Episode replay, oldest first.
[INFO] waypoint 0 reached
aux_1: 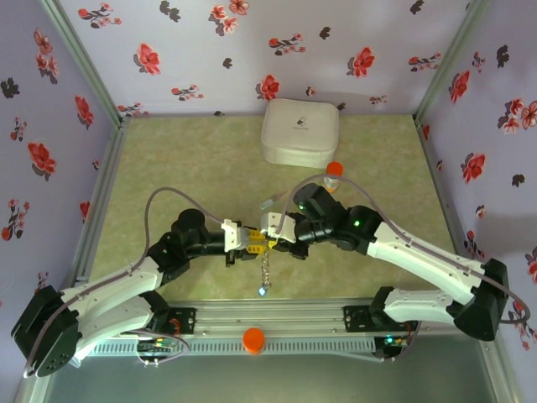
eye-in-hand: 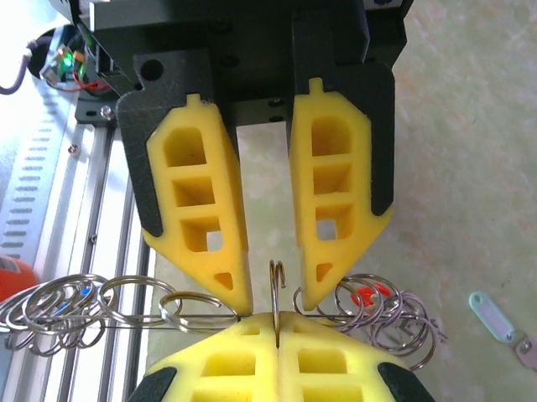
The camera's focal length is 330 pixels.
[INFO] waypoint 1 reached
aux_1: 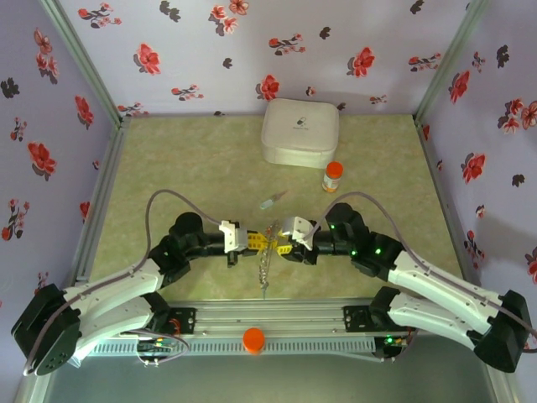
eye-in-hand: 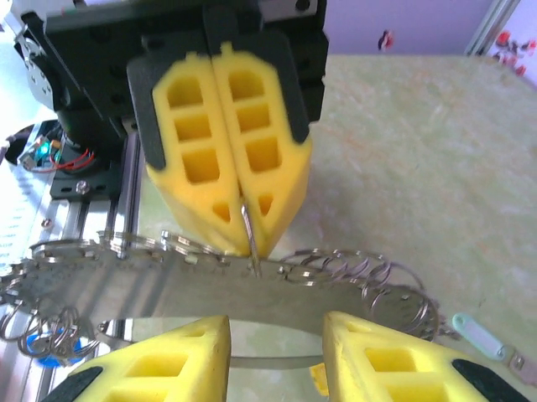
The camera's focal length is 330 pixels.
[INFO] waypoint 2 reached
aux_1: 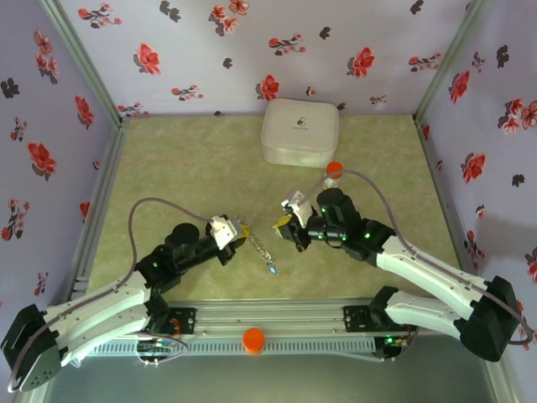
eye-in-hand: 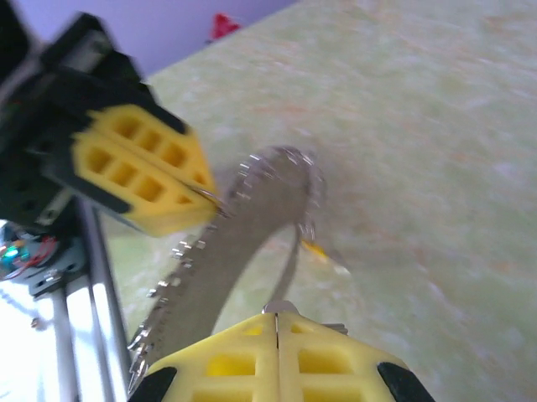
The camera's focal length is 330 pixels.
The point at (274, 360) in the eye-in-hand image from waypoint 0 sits 6.6 centimetres from the camera.
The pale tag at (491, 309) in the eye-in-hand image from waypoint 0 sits 30.1 centimetres from the camera.
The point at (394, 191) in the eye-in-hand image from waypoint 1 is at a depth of 41.1 centimetres.
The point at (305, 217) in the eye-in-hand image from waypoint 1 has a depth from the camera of 37.0 centimetres.
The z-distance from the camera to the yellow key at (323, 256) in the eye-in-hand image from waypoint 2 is 31.1 centimetres.
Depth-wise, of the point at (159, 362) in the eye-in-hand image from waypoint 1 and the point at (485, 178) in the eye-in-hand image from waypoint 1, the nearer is the point at (159, 362) in the eye-in-hand image from waypoint 1.
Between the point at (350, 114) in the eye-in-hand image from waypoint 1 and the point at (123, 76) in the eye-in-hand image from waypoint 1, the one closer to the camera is the point at (123, 76) in the eye-in-hand image from waypoint 1.
